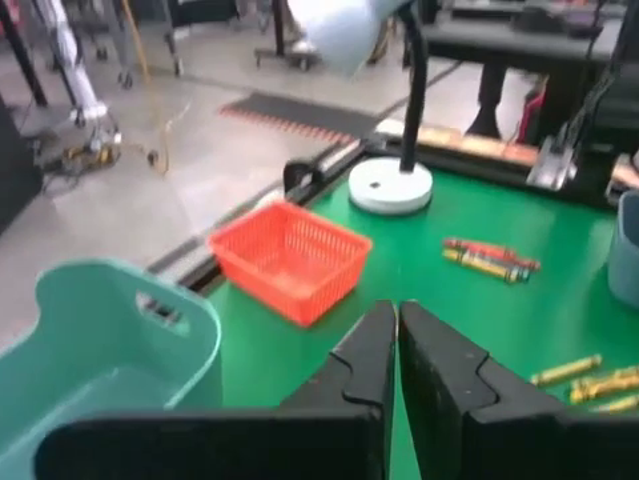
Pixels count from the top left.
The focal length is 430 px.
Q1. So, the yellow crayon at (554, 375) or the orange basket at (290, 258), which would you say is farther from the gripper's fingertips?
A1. The orange basket.

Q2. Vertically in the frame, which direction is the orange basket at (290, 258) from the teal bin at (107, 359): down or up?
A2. Up.

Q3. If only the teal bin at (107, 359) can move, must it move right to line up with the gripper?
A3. Yep.

